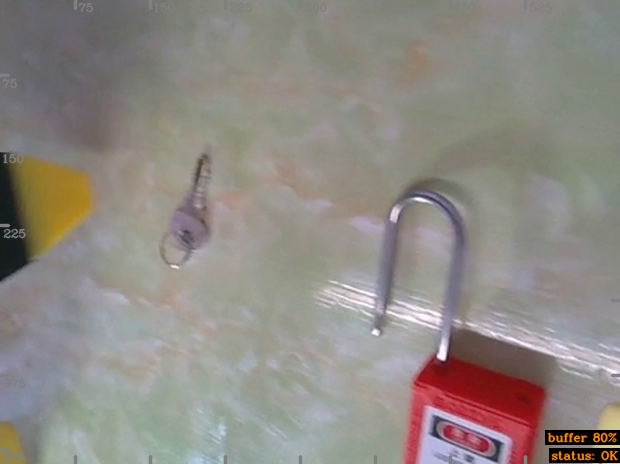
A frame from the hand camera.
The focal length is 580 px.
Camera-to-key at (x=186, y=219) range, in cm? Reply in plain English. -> That's 25.1cm.
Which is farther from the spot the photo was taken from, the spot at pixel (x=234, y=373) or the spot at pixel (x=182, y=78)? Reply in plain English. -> Probably the spot at pixel (x=234, y=373).
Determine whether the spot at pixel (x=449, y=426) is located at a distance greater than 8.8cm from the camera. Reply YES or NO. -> YES
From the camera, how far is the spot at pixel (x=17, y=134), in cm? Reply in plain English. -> 29.7cm from the camera.
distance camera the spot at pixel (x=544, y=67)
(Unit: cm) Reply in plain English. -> I'd say 16.1cm.
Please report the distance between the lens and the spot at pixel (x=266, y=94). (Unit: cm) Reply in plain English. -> 21.0cm from the camera.
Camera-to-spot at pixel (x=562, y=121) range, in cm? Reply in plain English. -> The depth is 16.3cm.
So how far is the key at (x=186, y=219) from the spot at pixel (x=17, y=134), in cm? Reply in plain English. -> It comes to 12.0cm.
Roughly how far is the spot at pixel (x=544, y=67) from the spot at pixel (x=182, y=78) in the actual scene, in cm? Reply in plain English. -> I get 13.5cm.
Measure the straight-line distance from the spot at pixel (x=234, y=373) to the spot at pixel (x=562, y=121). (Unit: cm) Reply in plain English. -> Somewhere around 17.5cm.
